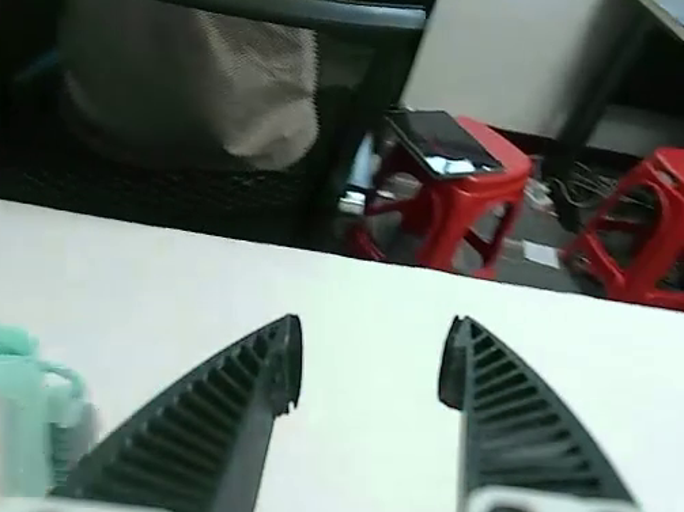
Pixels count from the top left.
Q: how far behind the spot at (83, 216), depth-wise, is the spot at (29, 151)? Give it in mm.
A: 220
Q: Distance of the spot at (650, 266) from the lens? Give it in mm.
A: 1467
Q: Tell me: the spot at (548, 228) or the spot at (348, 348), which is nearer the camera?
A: spot at (348, 348)
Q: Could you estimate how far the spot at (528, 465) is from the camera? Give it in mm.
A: 87
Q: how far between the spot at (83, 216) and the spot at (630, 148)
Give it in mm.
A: 1942
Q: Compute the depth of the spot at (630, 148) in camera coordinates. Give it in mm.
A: 2038
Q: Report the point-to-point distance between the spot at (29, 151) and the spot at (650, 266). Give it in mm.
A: 1336
